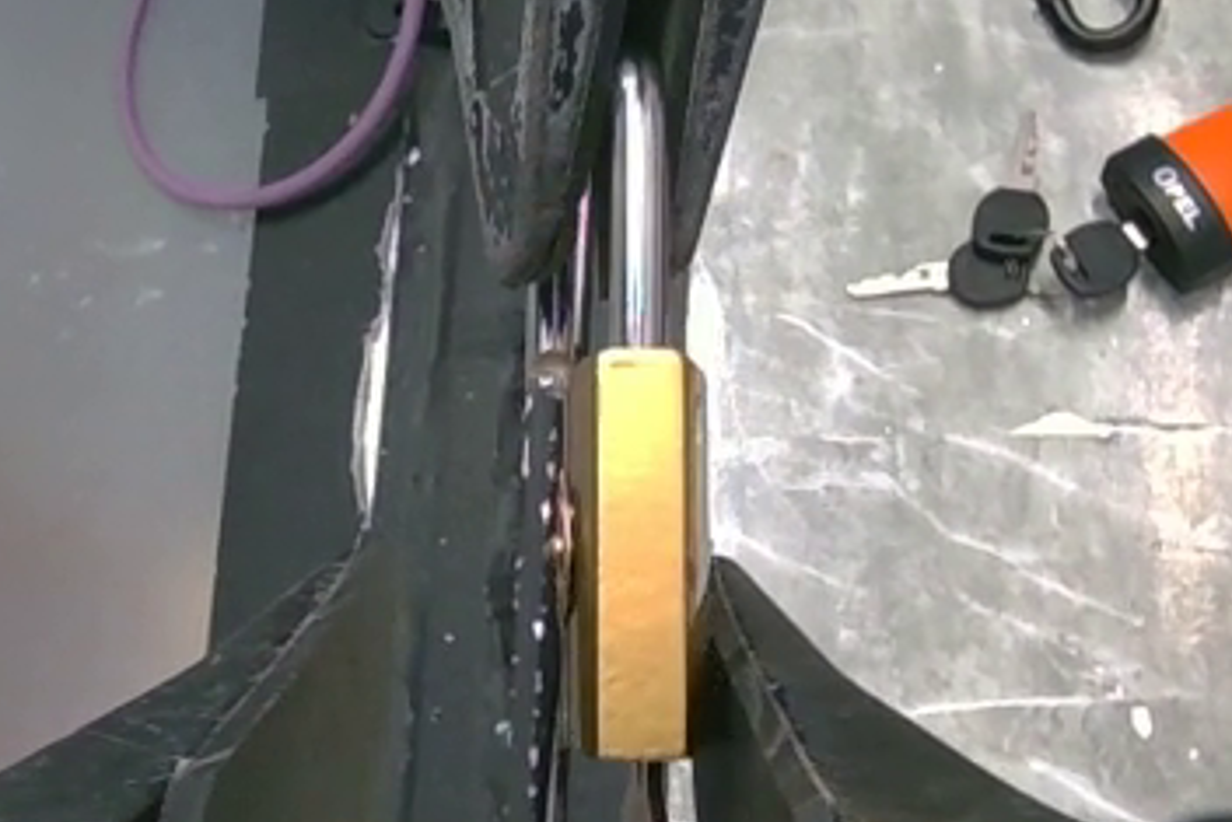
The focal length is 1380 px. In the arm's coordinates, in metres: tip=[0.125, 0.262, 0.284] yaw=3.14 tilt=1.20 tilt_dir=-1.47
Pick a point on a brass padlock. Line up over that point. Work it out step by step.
Brass padlock: pixel (635, 435)
Going straight down, the gripper lands at: (809, 761)
Offset right in the picture: about 0.021 m, after correcting for the viewing angle (in raw pixels, the point is left of the landing spot)
Offset up in the picture: about 0.004 m
Picture right, in the arm's axes = (cos(yaw), sin(yaw)) = (cos(3.14), sin(3.14)) = (-1.000, 0.002)
Picture up, in the arm's axes = (-sin(yaw), cos(yaw)) = (-0.002, -1.000)
Move = offset right * picture right + offset up * picture up = 0.021 * (-1.000, 0.002) + 0.004 * (-0.002, -1.000) = (-0.021, -0.004) m
New position = tip + move = (0.125, 0.262) + (-0.021, -0.004) = (0.104, 0.258) m
Length of the move = sqrt((-0.021)^2 + (-0.004)^2) = 0.021 m
Already lined up (within 0.02 m)? 0.021 >= 0.02, so no
